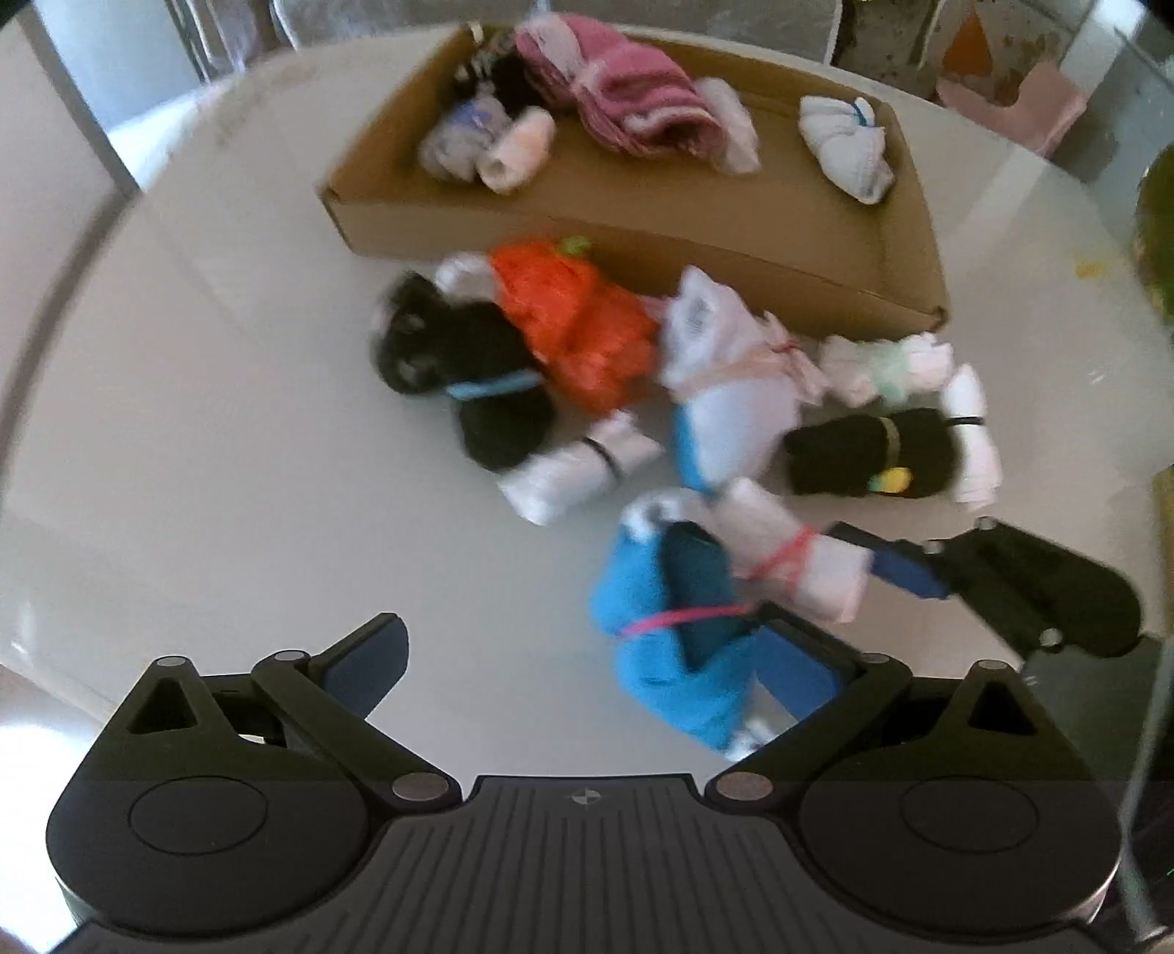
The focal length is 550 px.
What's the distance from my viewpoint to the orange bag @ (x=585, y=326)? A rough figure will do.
Maybe 22 cm.
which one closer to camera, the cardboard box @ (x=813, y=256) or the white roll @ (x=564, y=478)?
The white roll.
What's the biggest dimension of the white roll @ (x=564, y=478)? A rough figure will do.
Around 6 cm, longest side.
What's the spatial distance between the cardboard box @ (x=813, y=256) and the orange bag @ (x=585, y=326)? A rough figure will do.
My estimate is 17 cm.
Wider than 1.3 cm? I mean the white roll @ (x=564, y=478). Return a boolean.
True
